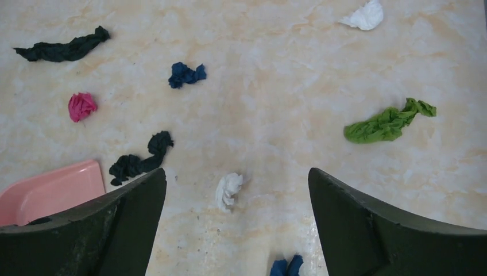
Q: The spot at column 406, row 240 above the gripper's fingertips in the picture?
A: no
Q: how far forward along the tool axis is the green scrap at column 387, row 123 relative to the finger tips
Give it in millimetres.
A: about 121 mm
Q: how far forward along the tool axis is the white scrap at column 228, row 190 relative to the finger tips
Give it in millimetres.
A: about 60 mm
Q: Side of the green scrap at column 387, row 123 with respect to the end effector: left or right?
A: right
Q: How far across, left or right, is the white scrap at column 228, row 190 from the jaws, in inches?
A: 0.5 in to the left
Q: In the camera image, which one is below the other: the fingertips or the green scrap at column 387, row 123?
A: the fingertips
